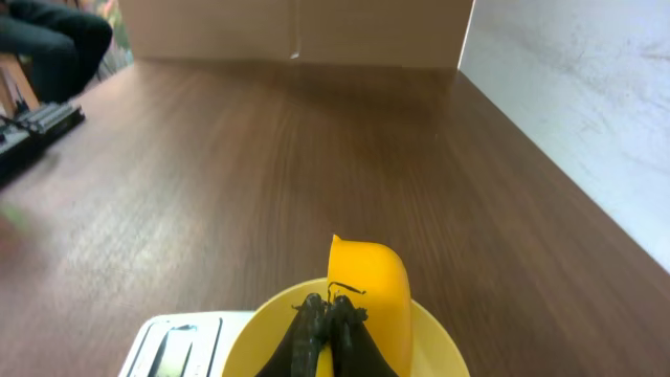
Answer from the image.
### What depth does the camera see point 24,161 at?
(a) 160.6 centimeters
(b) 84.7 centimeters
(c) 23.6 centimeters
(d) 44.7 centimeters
(d)

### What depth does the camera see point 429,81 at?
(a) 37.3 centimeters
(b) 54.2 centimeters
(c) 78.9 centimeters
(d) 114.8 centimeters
(c)

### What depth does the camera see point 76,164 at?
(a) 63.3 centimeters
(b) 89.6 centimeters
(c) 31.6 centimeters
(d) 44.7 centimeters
(d)

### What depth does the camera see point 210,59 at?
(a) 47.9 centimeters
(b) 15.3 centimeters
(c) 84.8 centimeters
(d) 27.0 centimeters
(c)

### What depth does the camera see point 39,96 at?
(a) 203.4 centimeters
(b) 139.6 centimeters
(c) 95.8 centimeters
(b)

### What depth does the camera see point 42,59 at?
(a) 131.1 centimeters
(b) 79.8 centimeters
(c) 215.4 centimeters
(a)

